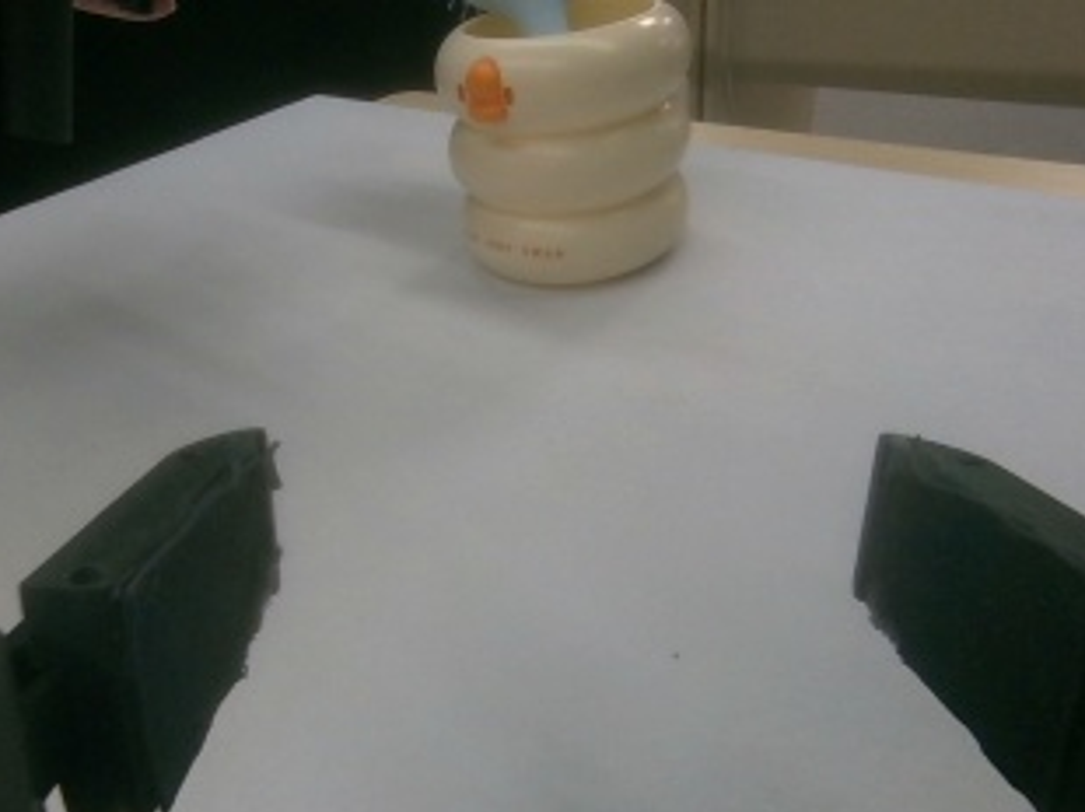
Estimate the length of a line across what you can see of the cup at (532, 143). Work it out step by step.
True size ≈ 9.6 cm
Opposite edges: (449, 143), (687, 143)
Apparent size = 687 - 449 = 238 px
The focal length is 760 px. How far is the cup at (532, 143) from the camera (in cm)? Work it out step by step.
Distance = focal length × true size / apparent size = 760 × 9.6 / 238 = 30.7 cm
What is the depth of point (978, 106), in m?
1.437
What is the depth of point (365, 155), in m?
0.515
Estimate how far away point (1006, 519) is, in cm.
7.4
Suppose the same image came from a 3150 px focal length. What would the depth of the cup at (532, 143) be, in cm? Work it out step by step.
Distance = focal length × true size / apparent size = 3150 × 9.6 / 238 = 127.1 cm
